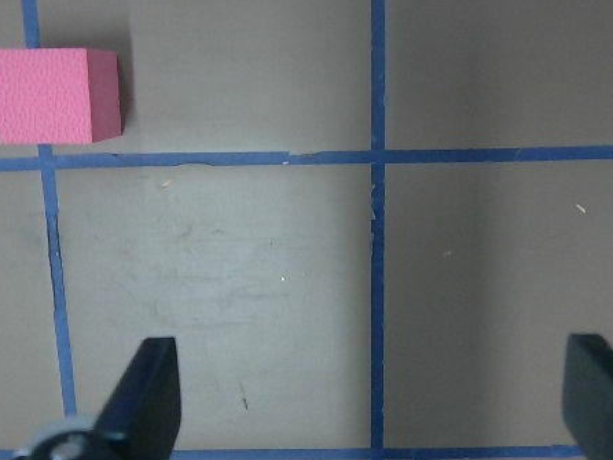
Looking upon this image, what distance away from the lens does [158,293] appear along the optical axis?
49.1 cm

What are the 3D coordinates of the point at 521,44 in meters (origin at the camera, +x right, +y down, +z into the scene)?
(0.149, -0.129, 0.436)

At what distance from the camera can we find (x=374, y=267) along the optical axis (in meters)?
0.481

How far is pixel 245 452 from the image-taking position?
0.523 metres

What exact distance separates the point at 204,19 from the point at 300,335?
242 mm

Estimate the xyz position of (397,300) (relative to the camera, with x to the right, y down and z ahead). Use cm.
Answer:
(6.9, 5.3, 48.7)

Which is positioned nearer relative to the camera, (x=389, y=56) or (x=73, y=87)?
(x=73, y=87)

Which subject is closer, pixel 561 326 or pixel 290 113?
pixel 290 113

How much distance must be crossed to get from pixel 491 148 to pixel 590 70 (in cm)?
8.6

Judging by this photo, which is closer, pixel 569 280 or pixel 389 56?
pixel 389 56

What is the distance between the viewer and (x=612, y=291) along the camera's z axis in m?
0.479

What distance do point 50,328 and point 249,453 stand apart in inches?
7.22

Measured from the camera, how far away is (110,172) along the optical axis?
469 mm

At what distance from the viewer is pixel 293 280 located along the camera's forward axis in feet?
1.593

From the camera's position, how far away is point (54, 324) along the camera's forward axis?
50.1 cm

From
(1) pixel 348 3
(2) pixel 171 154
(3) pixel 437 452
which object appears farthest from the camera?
(3) pixel 437 452

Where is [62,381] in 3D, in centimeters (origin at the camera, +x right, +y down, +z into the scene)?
(-19.0, 11.7, 51.3)

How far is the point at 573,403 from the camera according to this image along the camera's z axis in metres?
0.140

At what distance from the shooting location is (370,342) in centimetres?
49.6

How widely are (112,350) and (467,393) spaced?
0.277 m

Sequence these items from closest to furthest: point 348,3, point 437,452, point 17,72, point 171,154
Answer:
point 17,72 < point 348,3 < point 171,154 < point 437,452

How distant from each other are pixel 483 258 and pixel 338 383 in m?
0.147

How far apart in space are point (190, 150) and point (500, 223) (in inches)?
9.15
